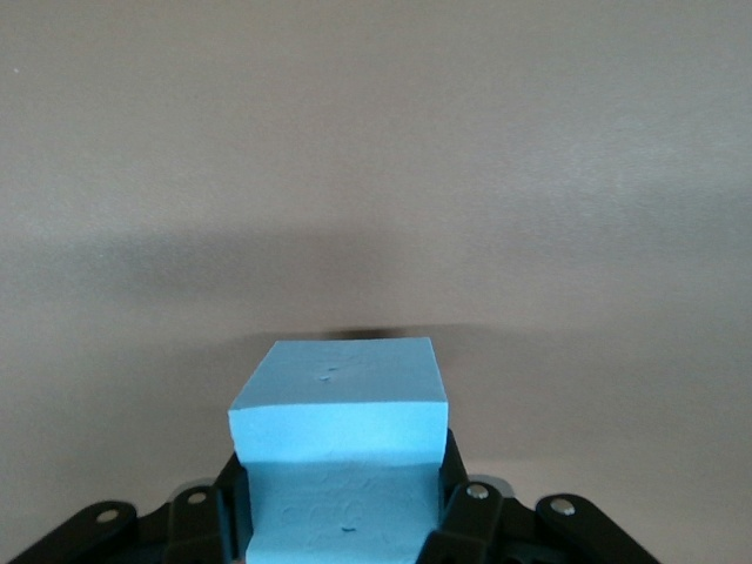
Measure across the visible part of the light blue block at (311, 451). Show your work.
Physical span ≈ 5.8 cm
Edge pixels: (238, 452), (443, 450)
Span in pixels = √((443 - 238)² + (452 - 450)²) = 205 px
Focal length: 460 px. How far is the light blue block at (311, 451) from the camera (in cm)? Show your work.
Depth = focal length · physical span / span in pixels = 460 · 5.8 / 205 = 13.0 cm
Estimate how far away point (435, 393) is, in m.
0.13
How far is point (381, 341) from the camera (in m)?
0.17
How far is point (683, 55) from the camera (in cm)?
18.8
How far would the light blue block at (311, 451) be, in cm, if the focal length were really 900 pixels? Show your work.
Depth = focal length · physical span / span in pixels = 900 · 5.8 / 205 = 25.5 cm
